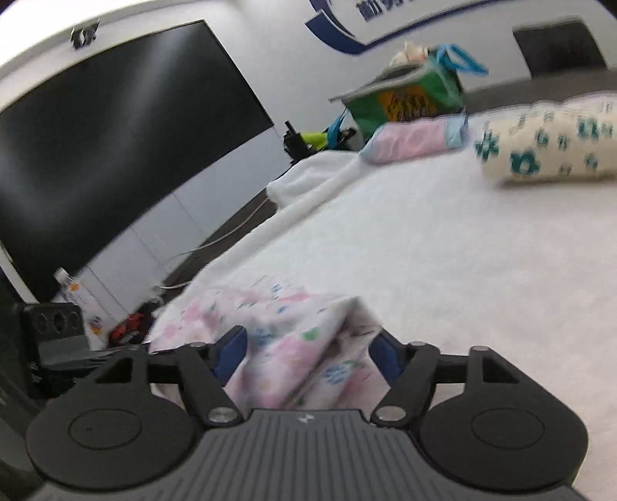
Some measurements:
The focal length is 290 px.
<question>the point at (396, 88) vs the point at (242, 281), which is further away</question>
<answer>The point at (396, 88).</answer>
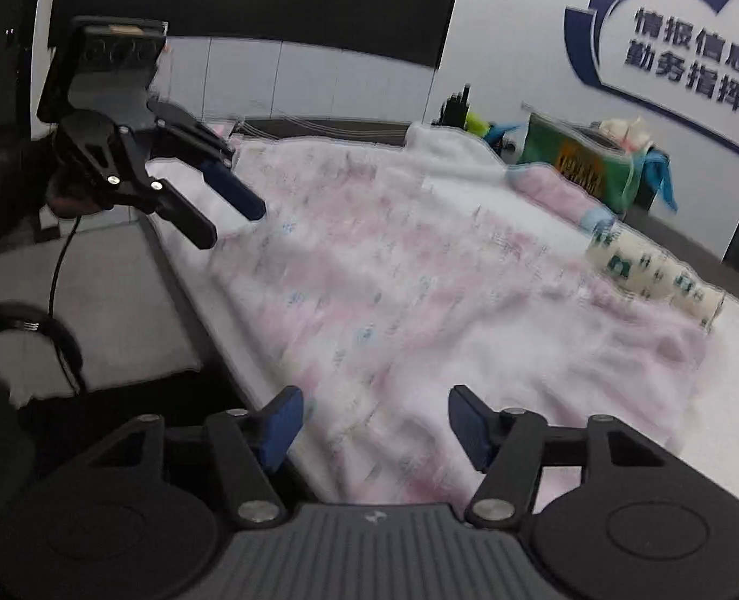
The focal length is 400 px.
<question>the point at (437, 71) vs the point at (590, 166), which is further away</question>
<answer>The point at (437, 71).</answer>
